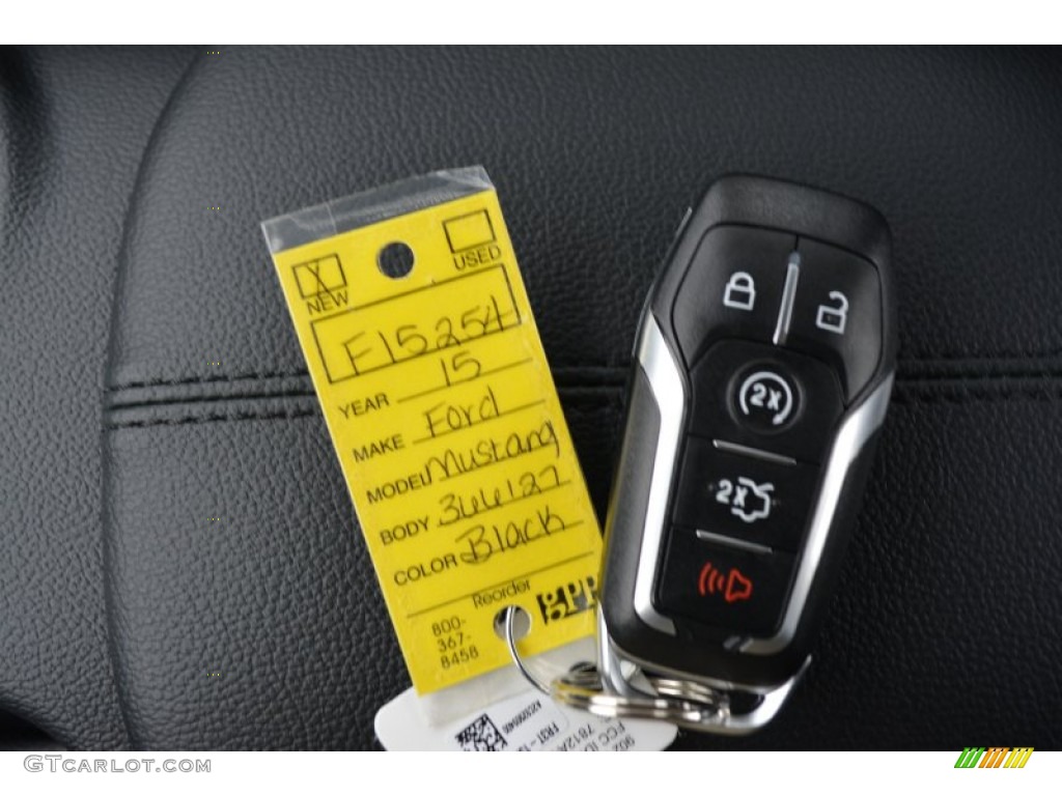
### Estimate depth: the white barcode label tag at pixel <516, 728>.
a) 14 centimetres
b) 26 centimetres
b

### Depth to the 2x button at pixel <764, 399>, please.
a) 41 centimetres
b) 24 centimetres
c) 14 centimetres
b

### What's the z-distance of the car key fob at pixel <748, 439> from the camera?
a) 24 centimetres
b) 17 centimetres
a

